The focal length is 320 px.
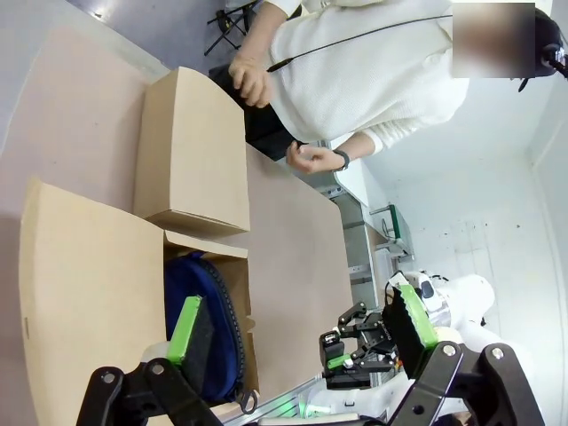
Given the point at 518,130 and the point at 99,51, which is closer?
the point at 99,51

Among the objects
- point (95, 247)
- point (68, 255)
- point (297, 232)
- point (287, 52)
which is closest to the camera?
point (68, 255)

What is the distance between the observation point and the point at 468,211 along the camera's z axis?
9.813 feet

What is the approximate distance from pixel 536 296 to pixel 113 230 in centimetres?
348.5

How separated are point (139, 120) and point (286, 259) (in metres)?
0.500

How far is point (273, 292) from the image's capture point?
73.5 cm

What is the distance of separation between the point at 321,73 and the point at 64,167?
630 millimetres

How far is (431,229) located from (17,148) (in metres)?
3.424

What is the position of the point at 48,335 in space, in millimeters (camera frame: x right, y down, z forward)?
(-178, 89, 185)

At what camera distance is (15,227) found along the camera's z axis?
0.895 ft

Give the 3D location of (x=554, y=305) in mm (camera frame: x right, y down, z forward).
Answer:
(2663, 867, 2277)

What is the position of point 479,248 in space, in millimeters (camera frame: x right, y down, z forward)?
(1987, 316, 2850)

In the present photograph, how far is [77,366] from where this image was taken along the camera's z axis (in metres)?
0.204

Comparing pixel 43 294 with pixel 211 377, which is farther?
pixel 211 377

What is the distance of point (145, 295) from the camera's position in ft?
1.057

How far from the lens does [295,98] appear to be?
80.7cm

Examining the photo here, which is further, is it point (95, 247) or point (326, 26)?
point (326, 26)

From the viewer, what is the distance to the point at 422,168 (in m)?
3.108

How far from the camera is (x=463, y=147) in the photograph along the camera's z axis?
9.089 feet

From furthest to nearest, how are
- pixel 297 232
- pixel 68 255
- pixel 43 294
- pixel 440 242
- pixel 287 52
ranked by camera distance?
pixel 440 242, pixel 297 232, pixel 287 52, pixel 68 255, pixel 43 294

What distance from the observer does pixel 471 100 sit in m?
2.225

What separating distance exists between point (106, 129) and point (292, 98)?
0.523 meters

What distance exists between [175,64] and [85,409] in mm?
1954
